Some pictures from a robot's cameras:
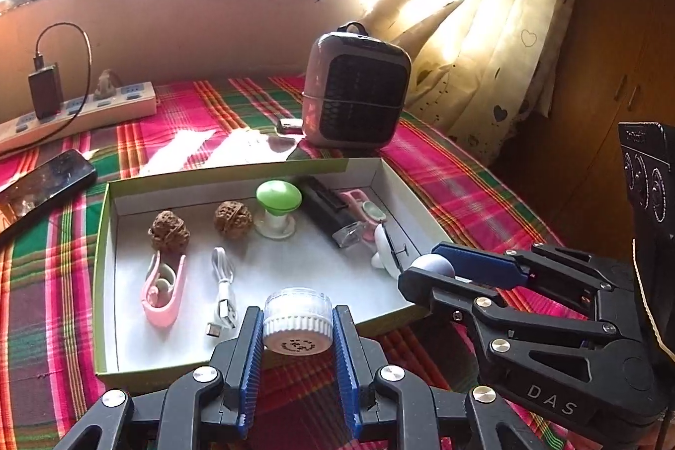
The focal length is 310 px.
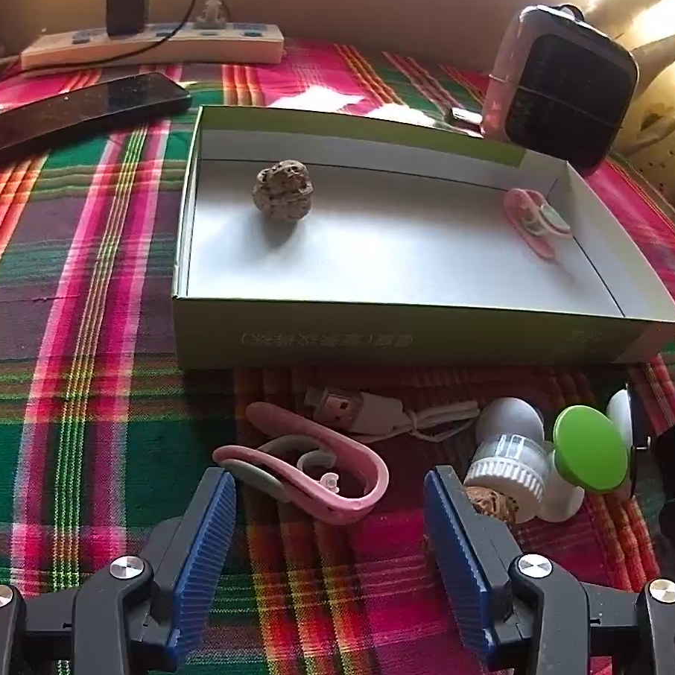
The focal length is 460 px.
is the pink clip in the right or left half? right
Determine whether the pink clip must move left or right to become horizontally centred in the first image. right
